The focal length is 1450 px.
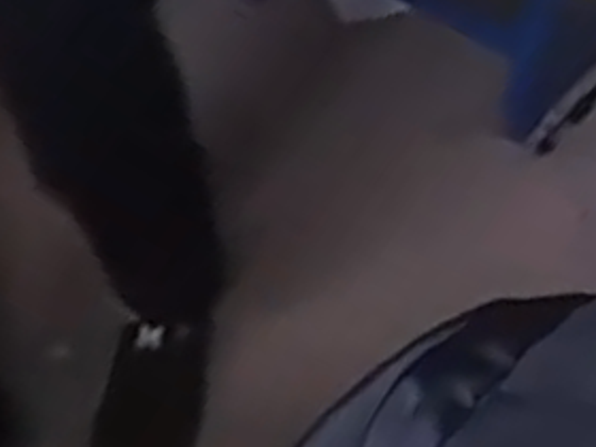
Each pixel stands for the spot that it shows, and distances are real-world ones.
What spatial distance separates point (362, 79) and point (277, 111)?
5.63 inches

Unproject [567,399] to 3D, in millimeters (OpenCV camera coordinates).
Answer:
(47, 30, 249)

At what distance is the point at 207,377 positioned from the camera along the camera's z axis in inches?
57.64

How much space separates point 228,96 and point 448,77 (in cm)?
32.0

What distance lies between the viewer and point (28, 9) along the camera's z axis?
1063mm

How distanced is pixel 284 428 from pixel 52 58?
0.546 metres

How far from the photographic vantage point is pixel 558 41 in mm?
1939

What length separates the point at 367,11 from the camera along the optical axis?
191.9cm

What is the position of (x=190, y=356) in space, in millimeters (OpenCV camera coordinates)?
(-106, 132, 1451)

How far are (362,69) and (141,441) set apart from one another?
728mm

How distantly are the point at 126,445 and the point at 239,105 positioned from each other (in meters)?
0.741

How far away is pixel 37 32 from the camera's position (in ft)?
3.547

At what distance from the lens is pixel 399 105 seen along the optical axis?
2.027 m

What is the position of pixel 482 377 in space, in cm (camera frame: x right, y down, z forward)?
(3.3, 2.7, 25.7)

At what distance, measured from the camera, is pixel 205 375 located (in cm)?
146.2

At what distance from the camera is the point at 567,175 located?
67.60 inches

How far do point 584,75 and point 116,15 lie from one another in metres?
0.971

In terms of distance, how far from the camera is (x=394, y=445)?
259 millimetres
